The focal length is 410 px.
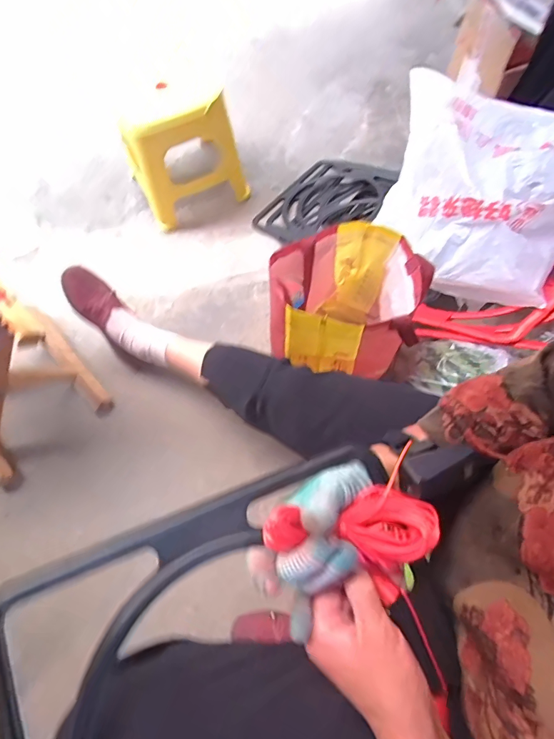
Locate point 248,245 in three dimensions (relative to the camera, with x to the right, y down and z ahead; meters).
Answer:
(-0.075, -0.330, 1.082)

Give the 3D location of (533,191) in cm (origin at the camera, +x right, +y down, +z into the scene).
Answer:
(42.7, -29.6, 67.5)

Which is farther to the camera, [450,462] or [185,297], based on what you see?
[185,297]

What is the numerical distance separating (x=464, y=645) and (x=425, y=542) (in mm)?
77

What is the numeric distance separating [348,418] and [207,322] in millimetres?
508

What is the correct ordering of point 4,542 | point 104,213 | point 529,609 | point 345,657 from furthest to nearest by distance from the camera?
point 104,213, point 4,542, point 345,657, point 529,609

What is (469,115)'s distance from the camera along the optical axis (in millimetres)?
719

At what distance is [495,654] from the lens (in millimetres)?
267

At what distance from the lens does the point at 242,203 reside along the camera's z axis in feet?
3.84

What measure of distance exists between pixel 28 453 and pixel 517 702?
0.88m

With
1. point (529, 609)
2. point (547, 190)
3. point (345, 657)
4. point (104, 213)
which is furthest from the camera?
point (104, 213)

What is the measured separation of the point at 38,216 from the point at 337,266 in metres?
0.90

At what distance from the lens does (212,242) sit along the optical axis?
3.606 feet

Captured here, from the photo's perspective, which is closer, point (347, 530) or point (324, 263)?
point (347, 530)

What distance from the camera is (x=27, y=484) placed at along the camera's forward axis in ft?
2.67

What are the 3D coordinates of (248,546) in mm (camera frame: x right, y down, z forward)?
(-23, 141, 324)

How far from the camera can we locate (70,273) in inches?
31.06

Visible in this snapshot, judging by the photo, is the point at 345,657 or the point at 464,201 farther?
the point at 464,201

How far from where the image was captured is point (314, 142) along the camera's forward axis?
1.23m

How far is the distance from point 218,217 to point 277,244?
0.871 ft

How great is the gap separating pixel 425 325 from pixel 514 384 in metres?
0.41

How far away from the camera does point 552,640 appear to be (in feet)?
0.80

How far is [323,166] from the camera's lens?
3.728ft
